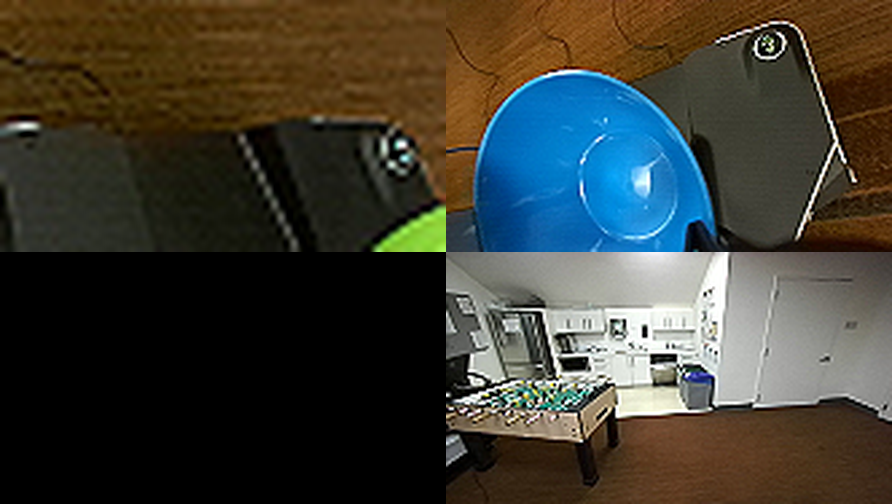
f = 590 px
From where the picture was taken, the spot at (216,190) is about 65.3 centimeters away.
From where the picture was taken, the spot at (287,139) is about 69.5 centimeters away.
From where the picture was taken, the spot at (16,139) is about 51.4 centimeters away.
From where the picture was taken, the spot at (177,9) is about 86.4 centimeters away.
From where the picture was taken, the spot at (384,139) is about 77.3 centimeters away.
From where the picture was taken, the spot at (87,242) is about 49.1 centimeters away.
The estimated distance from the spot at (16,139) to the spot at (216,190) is 23.2 centimeters.
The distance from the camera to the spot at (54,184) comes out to 50.7 centimeters.
